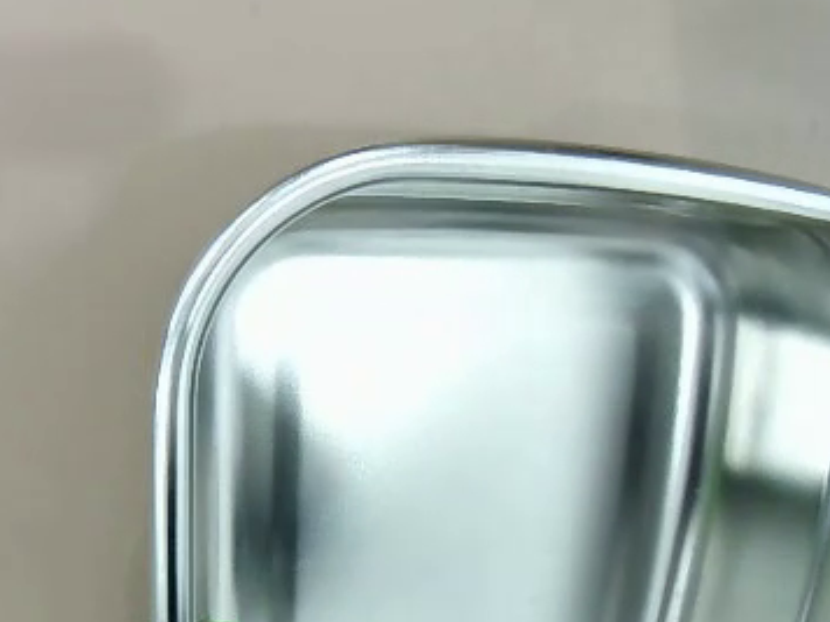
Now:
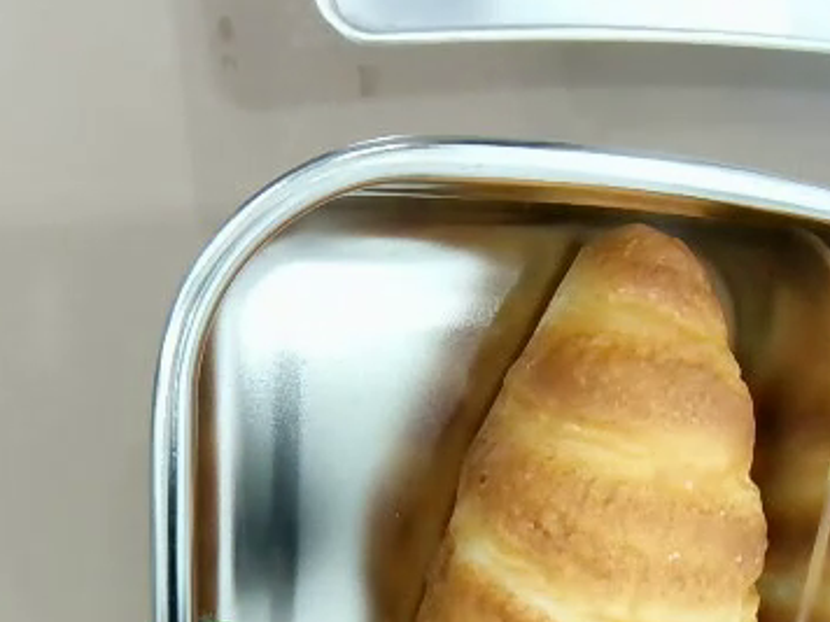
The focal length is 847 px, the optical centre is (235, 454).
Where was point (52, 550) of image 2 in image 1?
out of view
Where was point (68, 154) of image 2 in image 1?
[198, 102]
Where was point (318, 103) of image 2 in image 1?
out of view
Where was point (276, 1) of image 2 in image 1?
out of view
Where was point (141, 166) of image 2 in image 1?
[357, 118]
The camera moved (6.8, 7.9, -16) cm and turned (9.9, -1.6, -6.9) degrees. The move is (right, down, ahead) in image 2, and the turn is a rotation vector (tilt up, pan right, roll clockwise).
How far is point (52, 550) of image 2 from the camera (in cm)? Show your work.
Same point in image 1: out of view, so can't triangulate
Depth ≈ 33.7 cm
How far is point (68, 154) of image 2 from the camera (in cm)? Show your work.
Same point in image 1: (198, 102)
Lens distortion: too large to triangulate
Depth ≈ 31.0 cm
